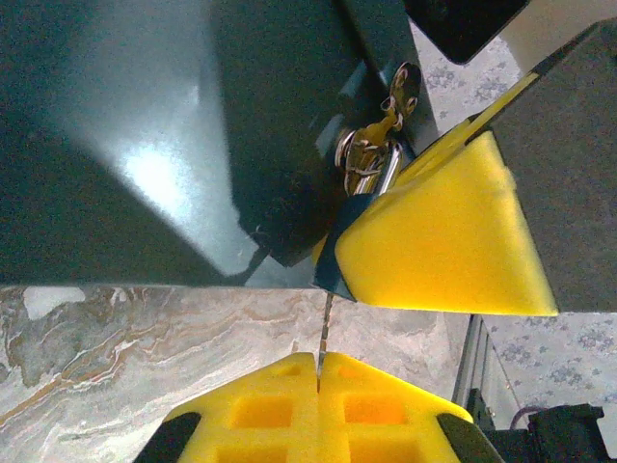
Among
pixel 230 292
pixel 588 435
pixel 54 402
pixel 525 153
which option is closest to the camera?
pixel 525 153

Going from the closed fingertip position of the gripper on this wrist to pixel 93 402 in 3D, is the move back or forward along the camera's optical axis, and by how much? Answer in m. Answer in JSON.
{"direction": "forward", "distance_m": 0.054}

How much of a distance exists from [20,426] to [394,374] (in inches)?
12.11

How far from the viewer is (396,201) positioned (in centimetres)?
6.9

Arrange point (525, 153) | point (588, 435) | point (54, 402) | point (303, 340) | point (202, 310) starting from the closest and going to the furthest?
point (525, 153) < point (54, 402) < point (202, 310) < point (303, 340) < point (588, 435)

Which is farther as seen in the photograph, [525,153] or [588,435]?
[588,435]

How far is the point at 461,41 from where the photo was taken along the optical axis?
120 mm

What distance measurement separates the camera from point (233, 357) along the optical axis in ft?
0.698

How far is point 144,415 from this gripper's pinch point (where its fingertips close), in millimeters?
109

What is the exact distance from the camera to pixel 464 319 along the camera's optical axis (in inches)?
24.14

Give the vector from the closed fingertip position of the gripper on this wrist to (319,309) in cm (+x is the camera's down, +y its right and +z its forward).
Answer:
(2.6, 0.8, 20.5)

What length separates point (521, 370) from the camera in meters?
0.659

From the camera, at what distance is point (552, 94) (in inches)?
2.14

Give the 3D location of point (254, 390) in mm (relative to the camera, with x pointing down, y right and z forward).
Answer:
(30, -10, 72)

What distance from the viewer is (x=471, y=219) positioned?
0.205 feet

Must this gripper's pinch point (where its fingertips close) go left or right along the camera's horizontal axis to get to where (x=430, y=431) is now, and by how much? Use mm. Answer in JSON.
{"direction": "right", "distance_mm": 17}

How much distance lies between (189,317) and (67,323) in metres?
0.059

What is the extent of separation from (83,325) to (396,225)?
0.469 feet

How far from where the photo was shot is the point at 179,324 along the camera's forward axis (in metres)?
0.191

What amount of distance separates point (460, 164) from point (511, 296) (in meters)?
0.024

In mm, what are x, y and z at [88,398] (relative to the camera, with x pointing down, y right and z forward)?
(65, -85, 146)

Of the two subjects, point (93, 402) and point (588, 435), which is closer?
point (93, 402)

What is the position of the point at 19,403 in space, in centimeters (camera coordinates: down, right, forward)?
(5.9, -9.9, 12.9)

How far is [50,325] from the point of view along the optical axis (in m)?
0.144

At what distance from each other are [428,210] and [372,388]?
3.5 centimetres
